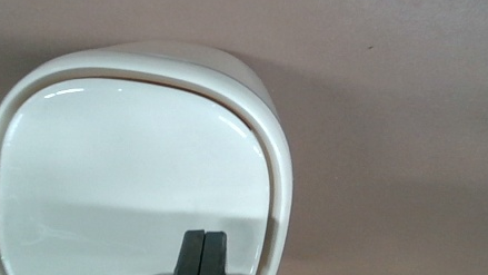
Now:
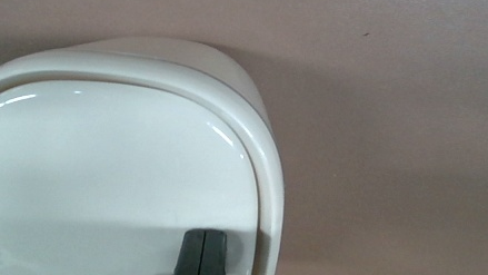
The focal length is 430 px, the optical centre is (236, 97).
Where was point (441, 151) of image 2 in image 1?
[437, 159]
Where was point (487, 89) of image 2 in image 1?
[481, 103]
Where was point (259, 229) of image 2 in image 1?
[270, 217]
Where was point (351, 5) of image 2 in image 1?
[358, 19]
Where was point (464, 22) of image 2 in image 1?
[461, 40]
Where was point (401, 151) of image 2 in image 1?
[399, 158]
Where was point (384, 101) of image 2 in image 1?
[384, 110]
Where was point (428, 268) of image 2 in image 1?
[421, 270]
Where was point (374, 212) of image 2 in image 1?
[371, 214]
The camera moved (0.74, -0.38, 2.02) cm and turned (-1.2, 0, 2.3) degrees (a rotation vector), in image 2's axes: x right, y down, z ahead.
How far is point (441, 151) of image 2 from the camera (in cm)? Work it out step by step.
Same point in image 1: (437, 159)
Lens distortion: small
With the camera's turn undone = (437, 159) rotated by (1.2, 0, -2.3) degrees = (439, 142)
Shift in y = 142 - 151 = -9 px, too small to triangulate
Depth by eye ≈ 27.3 cm
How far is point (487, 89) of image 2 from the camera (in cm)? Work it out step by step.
Same point in image 1: (481, 103)
Lens distortion: small
With the camera's turn undone = (481, 103) rotated by (1.2, 0, -2.3) degrees = (481, 84)
Shift in x = 481 - 487 = -6 px, too small to triangulate
Depth by eye ≈ 26.2 cm
